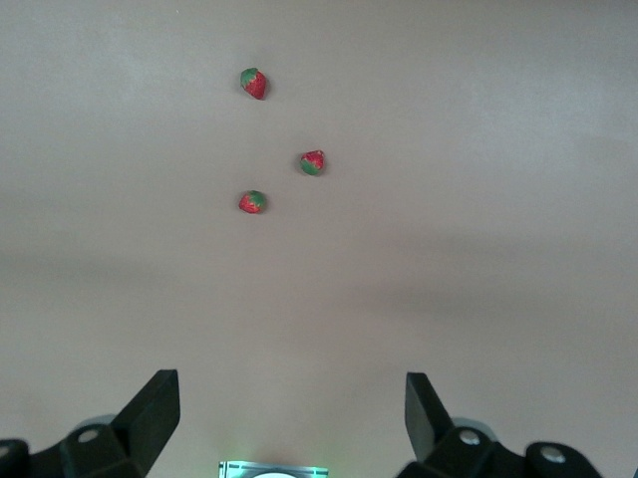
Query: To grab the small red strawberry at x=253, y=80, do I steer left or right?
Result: Left.
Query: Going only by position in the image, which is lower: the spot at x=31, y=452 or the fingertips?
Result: The spot at x=31, y=452.
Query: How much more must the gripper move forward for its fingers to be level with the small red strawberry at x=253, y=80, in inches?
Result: Around 14.4 in.
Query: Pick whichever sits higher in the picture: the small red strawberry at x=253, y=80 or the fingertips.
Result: The small red strawberry at x=253, y=80.
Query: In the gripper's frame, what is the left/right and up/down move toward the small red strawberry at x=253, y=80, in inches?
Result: Left: 2.9 in / up: 9.0 in.
